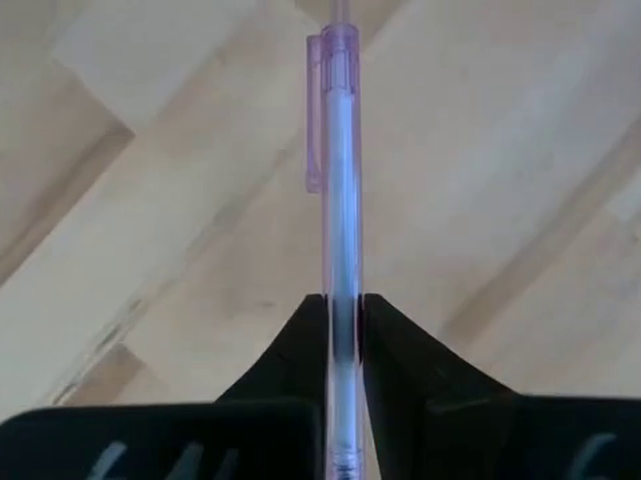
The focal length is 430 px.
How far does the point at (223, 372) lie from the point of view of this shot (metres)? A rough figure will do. About 0.15m
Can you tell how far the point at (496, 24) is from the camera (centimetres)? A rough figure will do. About 15cm
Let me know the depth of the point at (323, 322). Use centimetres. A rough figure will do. About 9cm
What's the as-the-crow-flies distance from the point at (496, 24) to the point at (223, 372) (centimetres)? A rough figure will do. About 15cm
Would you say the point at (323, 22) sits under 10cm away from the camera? Nope
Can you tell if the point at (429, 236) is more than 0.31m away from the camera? Nope
